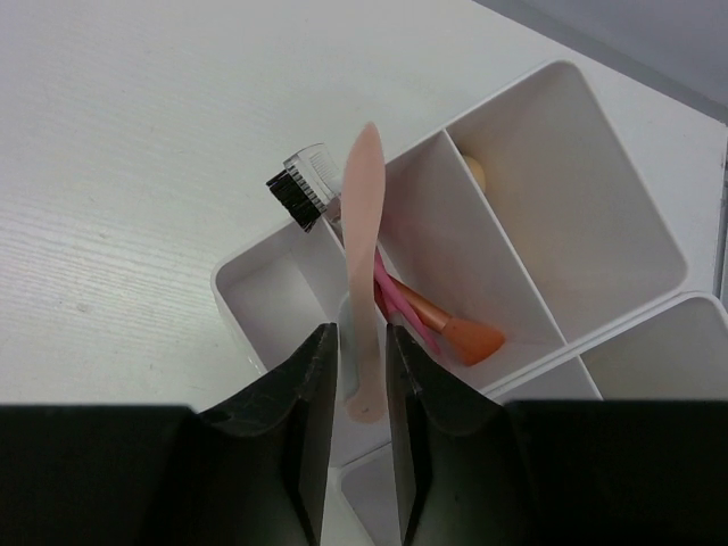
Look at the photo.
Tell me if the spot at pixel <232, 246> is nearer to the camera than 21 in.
Yes
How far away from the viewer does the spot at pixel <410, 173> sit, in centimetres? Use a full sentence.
From where the picture was taken, the spot at pixel <410, 173> is about 19.3 cm away.
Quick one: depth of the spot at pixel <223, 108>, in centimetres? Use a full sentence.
The spot at pixel <223, 108> appears at a camera distance of 25.3 cm.
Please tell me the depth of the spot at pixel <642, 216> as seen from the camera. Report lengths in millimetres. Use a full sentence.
The estimated depth of the spot at pixel <642, 216> from the camera is 164 mm.
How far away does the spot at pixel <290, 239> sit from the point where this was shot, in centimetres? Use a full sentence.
From where the picture was taken, the spot at pixel <290, 239> is about 18.7 cm away.
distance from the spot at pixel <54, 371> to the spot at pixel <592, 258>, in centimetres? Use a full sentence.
The 3D distance between the spot at pixel <54, 371> and the spot at pixel <592, 258> comes to 25.6 cm.
